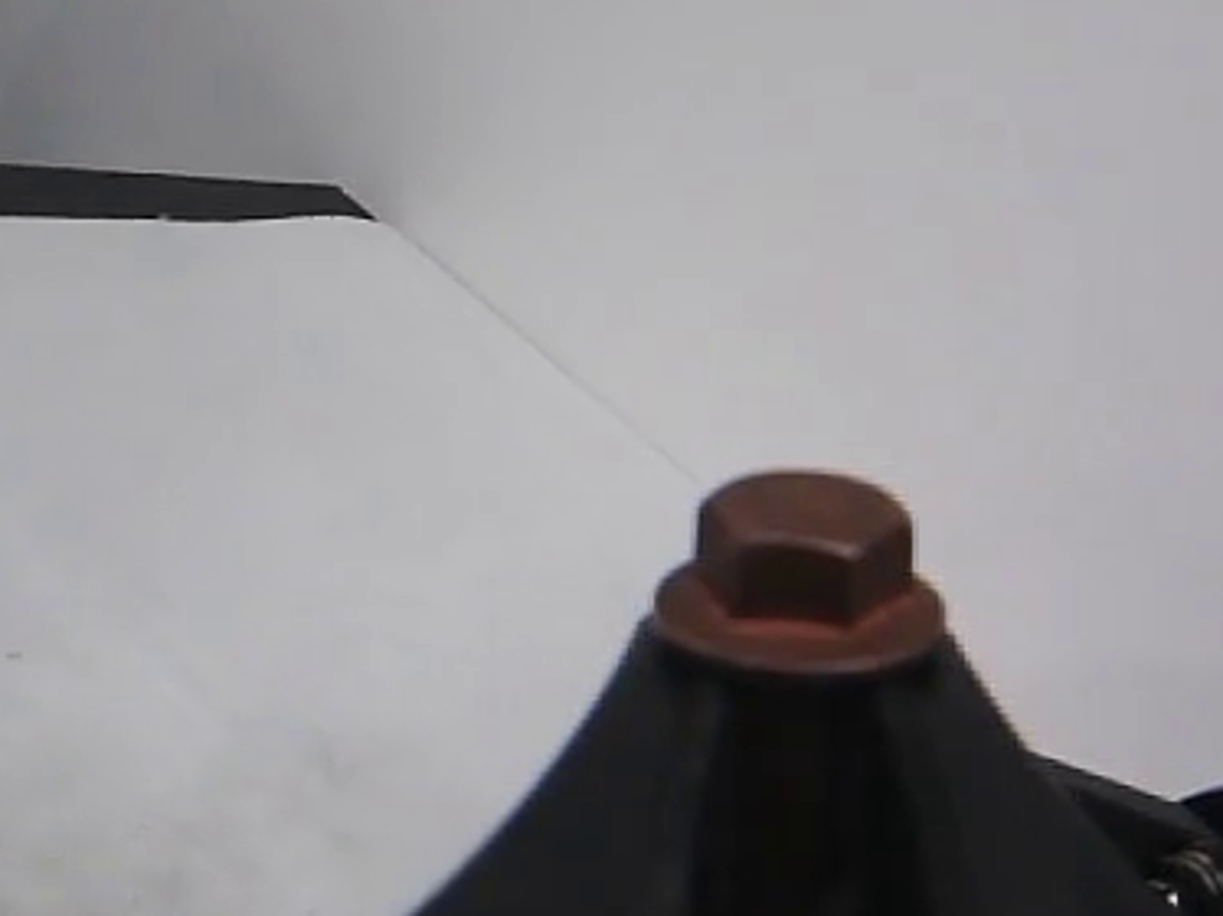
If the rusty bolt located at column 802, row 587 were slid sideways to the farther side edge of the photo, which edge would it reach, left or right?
left
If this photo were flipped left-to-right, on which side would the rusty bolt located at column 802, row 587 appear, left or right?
left
